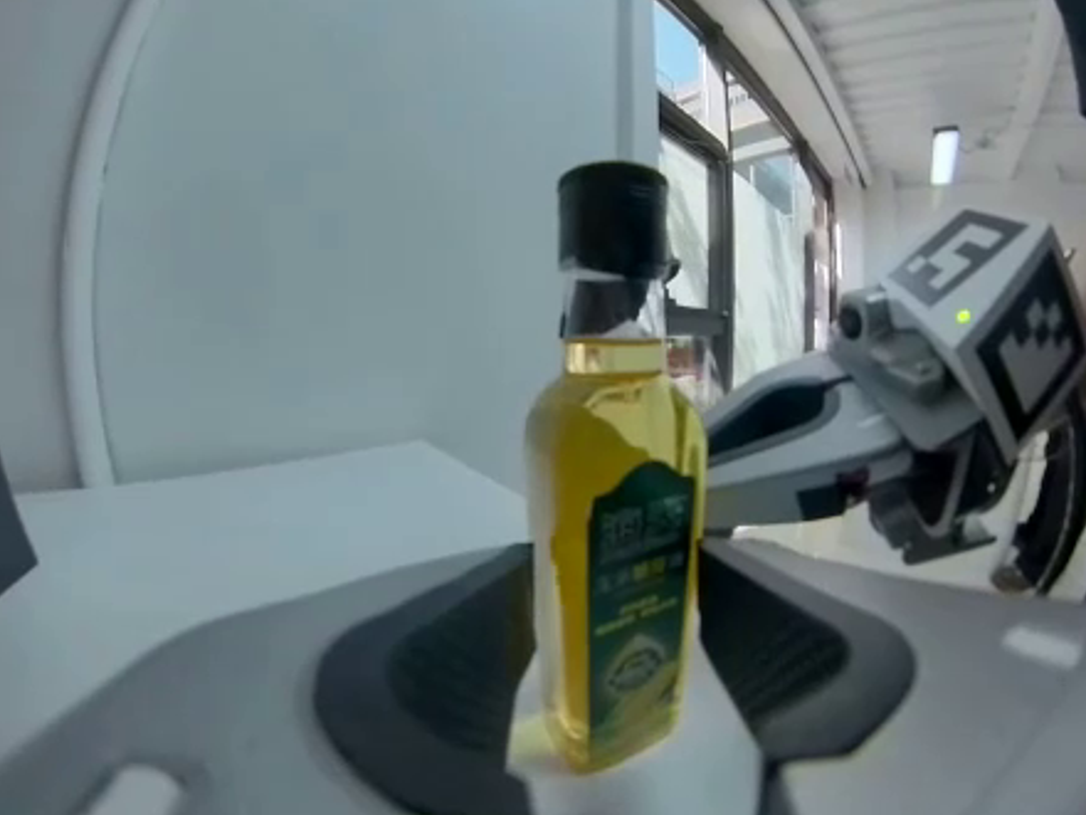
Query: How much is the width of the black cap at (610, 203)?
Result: Roughly 3.1 cm.
